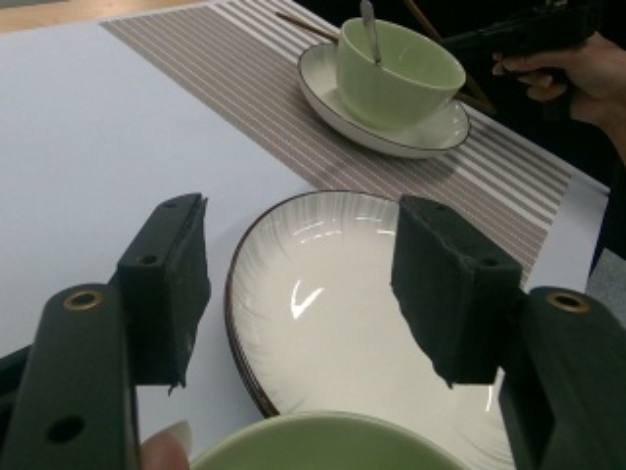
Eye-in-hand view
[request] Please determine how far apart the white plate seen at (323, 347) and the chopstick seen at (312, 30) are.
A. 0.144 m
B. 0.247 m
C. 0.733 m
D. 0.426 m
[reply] D.
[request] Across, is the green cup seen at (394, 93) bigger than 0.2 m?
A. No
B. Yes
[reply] A.
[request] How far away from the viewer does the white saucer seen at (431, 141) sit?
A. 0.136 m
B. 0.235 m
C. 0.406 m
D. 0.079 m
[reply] C.
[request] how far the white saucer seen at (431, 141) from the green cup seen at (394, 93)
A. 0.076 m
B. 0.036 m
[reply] A.
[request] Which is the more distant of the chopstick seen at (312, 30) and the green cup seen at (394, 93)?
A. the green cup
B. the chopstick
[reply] B.
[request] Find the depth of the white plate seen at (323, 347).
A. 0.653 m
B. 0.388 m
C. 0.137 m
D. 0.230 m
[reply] D.
